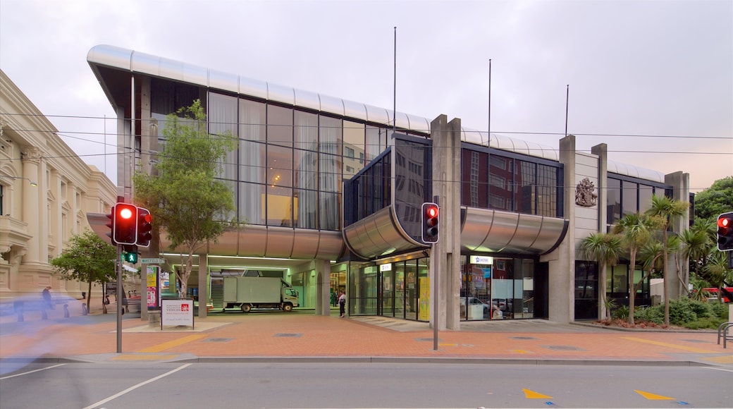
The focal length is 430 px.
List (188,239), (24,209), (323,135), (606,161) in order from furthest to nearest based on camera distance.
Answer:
(24,209)
(323,135)
(606,161)
(188,239)

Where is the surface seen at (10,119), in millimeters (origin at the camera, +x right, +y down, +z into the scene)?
(-24919, -5952, 30438)

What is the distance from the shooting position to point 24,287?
501cm

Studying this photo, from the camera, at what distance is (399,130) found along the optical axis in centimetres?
2867

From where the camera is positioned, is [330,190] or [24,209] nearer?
[330,190]

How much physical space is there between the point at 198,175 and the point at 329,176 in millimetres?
10706

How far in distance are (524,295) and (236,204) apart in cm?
1656

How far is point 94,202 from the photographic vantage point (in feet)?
188

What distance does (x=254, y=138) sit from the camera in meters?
25.9

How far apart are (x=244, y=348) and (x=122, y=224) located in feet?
16.1

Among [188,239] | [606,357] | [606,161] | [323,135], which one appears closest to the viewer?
[606,357]

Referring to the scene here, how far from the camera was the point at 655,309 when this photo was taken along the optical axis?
20984mm

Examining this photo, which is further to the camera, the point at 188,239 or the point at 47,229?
the point at 47,229

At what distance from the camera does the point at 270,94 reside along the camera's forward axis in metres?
25.8

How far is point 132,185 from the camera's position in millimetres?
23188

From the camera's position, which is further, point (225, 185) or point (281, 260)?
point (281, 260)

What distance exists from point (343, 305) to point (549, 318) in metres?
11.5

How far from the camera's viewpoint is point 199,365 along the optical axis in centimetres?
1051

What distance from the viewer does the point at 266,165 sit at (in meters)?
26.2

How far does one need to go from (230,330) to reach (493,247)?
12.6 m

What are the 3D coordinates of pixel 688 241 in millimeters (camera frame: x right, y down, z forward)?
(15939, 1829, 21469)

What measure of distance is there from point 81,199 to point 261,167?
42017 millimetres

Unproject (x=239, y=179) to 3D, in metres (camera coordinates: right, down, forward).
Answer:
(-7.41, -1.46, 25.42)
